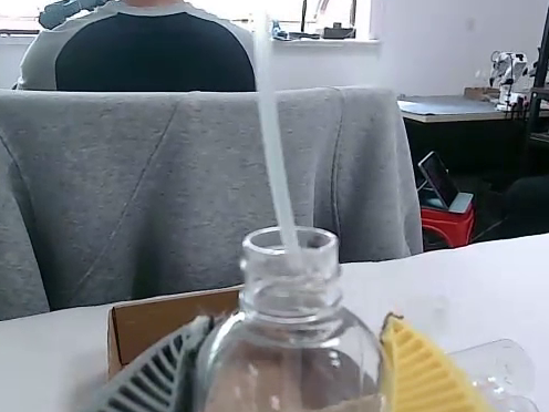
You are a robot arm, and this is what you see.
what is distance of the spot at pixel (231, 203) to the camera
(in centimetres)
55.1
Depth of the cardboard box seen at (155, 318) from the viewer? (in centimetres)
39.3
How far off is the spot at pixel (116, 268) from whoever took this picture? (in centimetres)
54.5
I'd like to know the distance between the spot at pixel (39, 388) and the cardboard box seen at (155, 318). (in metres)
0.103
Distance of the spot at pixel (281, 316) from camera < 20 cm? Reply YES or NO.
YES
